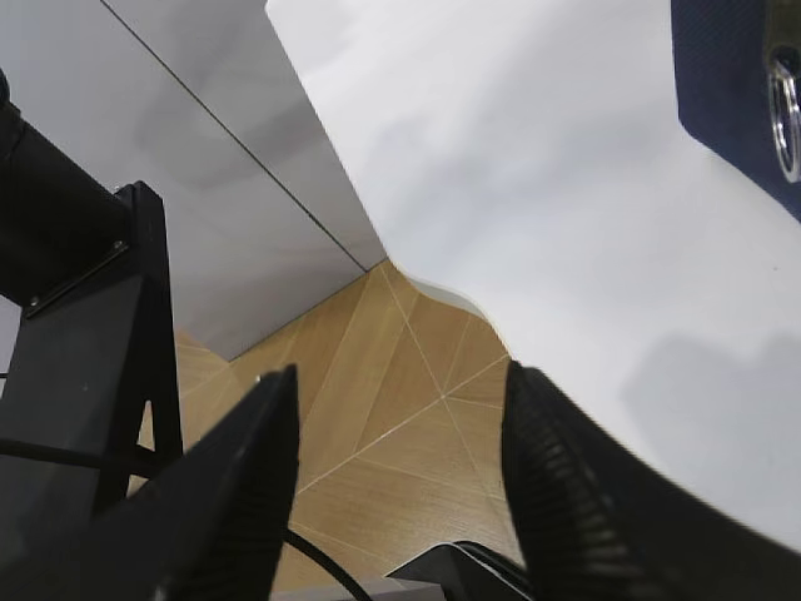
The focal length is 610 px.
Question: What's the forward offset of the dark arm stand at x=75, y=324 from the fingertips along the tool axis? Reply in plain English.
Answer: Roughly 27.4 centimetres.

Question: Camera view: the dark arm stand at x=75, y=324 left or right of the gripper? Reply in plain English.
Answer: Easy: left.

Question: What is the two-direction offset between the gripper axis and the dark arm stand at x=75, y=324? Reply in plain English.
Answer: You'd move 21.2 centimetres to the left and 12.9 centimetres down.

